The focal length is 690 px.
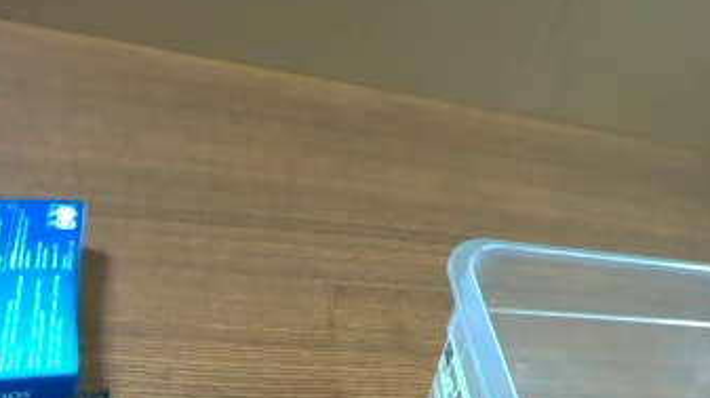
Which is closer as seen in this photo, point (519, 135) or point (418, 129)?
point (418, 129)

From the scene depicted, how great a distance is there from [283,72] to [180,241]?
0.262m

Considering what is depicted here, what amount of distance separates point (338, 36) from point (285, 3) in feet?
0.174

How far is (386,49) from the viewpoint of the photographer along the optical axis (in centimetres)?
61.6

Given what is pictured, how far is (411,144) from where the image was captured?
0.558 m

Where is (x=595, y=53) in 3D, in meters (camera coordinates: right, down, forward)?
(0.229, -0.139, 0.626)

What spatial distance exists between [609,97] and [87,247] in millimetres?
495

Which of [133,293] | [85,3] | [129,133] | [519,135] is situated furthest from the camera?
[519,135]

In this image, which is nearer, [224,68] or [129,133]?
[129,133]

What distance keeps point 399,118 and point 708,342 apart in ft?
1.097

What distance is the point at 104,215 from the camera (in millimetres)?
404

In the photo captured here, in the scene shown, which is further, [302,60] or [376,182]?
[302,60]

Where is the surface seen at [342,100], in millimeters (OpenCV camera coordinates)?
(-9, -86, 599)

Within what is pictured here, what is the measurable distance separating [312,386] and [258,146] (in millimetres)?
220

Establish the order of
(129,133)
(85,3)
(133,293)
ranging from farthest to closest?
(85,3), (129,133), (133,293)

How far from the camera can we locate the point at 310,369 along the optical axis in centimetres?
33.7

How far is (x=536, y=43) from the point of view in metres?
0.617

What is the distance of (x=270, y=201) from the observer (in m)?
0.449

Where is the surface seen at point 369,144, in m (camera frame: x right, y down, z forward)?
(0.013, -0.043, 0.542)

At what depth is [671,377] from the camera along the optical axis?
336 millimetres

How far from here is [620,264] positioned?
28.5 centimetres

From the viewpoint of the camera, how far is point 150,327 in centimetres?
34.0

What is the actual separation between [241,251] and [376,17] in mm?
285
